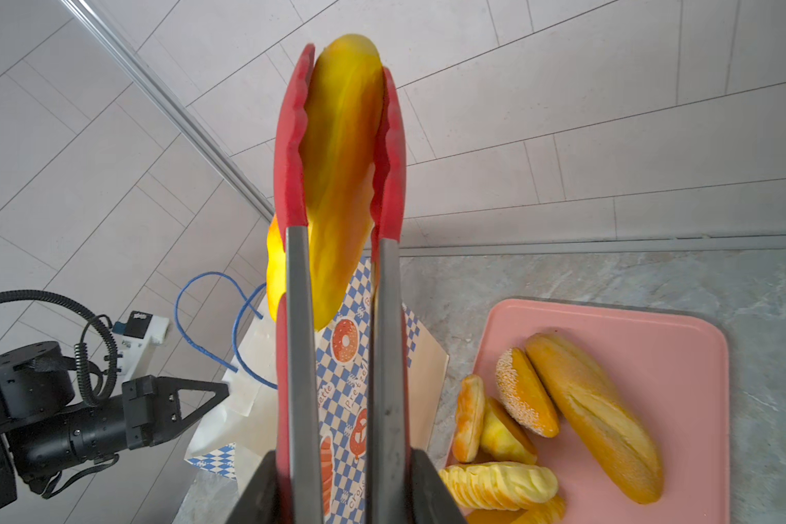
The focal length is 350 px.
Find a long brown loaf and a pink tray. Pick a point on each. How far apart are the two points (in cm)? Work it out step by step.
Long brown loaf: at (617, 440), depth ≈ 36.6 cm
Pink tray: at (662, 355), depth ≈ 42.4 cm
Difference in the image plane ≈ 12.4 cm
Depth difference = 42.4 - 36.6 = 5.8 cm
Straight-line distance = sqrt(difference in the image plane^2 + depth difference^2) = sqrt(12.4^2 + 5.8^2) = 13.7 cm
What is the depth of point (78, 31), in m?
0.65
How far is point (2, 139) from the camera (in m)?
0.58
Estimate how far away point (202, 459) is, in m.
0.39
